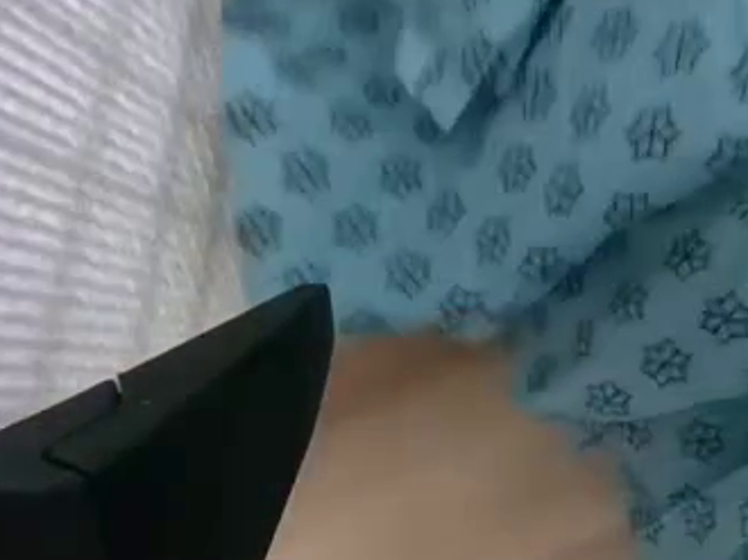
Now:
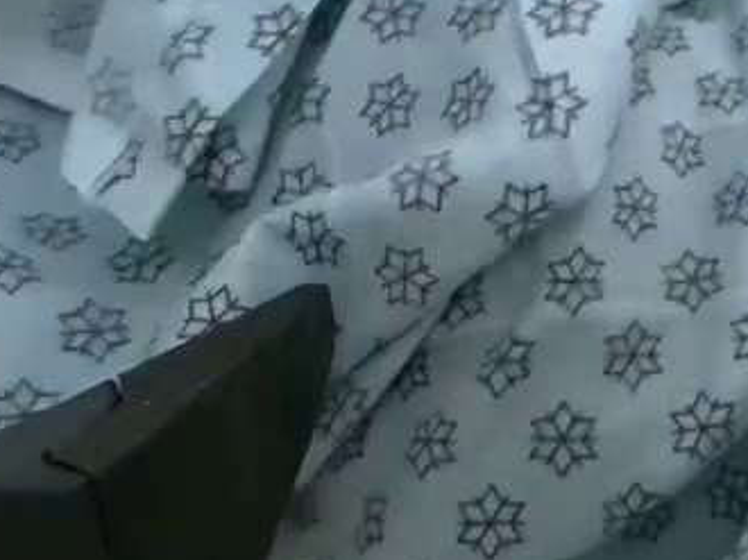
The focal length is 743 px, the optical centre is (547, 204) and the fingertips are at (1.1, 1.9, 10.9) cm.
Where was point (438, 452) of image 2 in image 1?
[632, 310]
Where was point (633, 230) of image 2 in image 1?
out of view
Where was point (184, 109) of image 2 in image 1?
[475, 39]
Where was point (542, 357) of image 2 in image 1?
[720, 256]
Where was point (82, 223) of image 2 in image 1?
[401, 94]
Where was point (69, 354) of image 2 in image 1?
[384, 191]
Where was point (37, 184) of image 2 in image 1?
[376, 57]
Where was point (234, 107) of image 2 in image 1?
[508, 39]
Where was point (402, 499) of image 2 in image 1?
[604, 333]
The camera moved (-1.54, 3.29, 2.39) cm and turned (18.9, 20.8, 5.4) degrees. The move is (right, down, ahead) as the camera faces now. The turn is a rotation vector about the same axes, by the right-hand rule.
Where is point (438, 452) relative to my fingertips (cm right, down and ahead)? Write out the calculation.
Match in image 1: (632, 310)
Lens distortion: small
Without the rotation = (632, 310) rotated by (-18.9, -20.8, -5.4) degrees = (374, 595)
Shift in y = 595 − 452 = 143 px
Pixels from centre = 595 − 204 = 391 px
Depth = (focal length × move down − pixels from centre × move ahead) / shift = (743 × 3.29 − 391 × 2.39) / 143 = (2444.47 − 934.49) / 143 = 1509.98 / 143 = 10.6 cm
Right of the camera = (x − centre x) × depth / focal length = (438 − 547) × 10.6 / 743 = -1.6 cm
Down from the camera = (y − centre y) × depth / focal length = (452 − 204) × 10.6 / 743 = 3.5 cm
Offset = (right, down, depth) − fingertips = (-1.6, 3.5, 10.6) − (1.1, 1.9, 10.9) = (-2.7, 1.6, -0.3) cm
If I closed now, would that point be between the fingertips? maybe
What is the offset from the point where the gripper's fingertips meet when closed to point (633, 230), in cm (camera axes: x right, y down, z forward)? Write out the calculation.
Match in image 1: out of view, so can't triangulate
Depth ≈ 10.6 cm
Right of the camera = (x − centre x) × depth / focal length = (633 − 547) × 10.6 / 743 = 1.2 cm
Down from the camera = (y − centre y) × depth / focal length = (230 − 204) × 10.6 / 743 = 0.4 cm
Offset = (right, down, depth) − fingertips = (1.2, 0.4, 10.6) − (1.1, 1.9, 10.9) = (0.1, -1.5, -0.3) cm
If I closed now, would that point be between the fingertips? maybe
